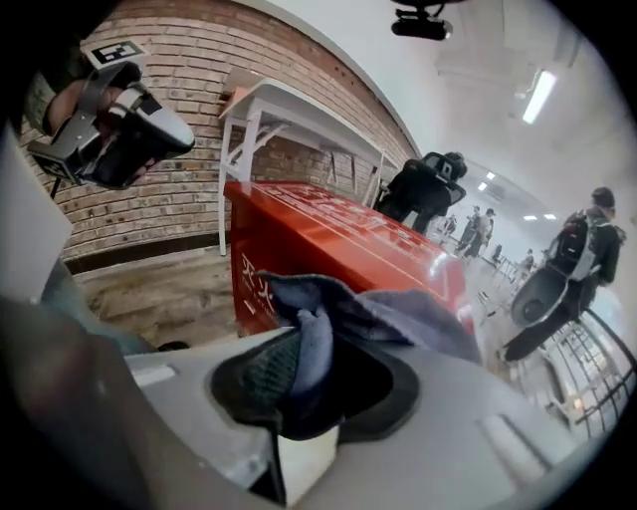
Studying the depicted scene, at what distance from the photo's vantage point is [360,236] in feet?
0.484

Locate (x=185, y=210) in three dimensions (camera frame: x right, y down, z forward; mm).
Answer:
(-761, -246, 669)

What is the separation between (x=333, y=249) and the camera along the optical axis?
4.56 inches

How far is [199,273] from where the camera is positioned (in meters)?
0.678

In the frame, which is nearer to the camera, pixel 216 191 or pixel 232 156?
pixel 232 156

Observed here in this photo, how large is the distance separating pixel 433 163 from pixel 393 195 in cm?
42.5

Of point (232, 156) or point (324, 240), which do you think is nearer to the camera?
point (324, 240)

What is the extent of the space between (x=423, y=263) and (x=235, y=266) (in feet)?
1.016

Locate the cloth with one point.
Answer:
(338, 320)

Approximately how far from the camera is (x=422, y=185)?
0.933 m

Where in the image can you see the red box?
[328,240]

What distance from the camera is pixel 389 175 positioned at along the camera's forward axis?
6.038 ft

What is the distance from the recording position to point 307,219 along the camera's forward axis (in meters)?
0.152

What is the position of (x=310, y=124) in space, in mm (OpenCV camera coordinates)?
(-31, -434, 408)

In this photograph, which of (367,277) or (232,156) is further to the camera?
(232,156)

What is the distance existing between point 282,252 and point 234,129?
3.005 feet

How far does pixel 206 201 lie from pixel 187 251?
1.120 ft

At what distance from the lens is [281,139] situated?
2.646 ft

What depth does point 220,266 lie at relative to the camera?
77.0 cm
